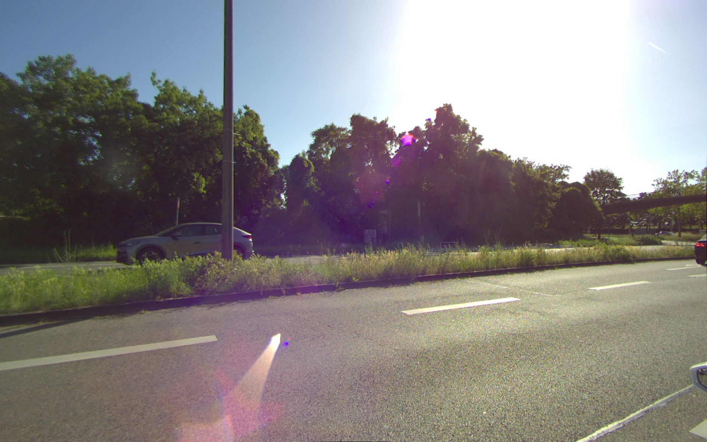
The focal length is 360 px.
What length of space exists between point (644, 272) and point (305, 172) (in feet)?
81.0

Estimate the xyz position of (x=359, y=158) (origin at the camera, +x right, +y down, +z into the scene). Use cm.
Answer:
(32, -540, 3136)

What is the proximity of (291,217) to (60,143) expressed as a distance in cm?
1548

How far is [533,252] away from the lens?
44.6 feet

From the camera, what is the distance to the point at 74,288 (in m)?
5.64

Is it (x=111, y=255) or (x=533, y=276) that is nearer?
(x=533, y=276)

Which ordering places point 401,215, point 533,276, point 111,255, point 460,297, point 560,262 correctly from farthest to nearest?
point 401,215 > point 111,255 > point 560,262 > point 533,276 > point 460,297

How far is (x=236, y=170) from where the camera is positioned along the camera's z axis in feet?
90.4

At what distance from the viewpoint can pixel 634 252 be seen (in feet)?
58.2

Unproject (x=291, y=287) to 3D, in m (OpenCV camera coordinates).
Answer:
(-1.38, 1.30, 7.71)

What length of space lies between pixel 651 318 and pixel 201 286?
7995mm

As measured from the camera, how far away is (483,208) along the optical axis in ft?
124

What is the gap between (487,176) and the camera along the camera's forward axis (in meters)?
37.9

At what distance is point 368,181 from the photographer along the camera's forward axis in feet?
105

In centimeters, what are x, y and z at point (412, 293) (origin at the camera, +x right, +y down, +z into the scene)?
(123, 145, 784)

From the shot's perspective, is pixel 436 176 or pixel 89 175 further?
pixel 436 176

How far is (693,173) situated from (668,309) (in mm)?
63989

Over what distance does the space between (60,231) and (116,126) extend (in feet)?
25.2

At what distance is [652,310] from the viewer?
676cm

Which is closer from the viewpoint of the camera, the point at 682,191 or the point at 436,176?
the point at 436,176

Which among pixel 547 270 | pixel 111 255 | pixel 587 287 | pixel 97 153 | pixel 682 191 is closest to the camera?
pixel 587 287

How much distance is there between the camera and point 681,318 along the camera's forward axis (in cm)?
612

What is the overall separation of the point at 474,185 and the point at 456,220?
3950mm
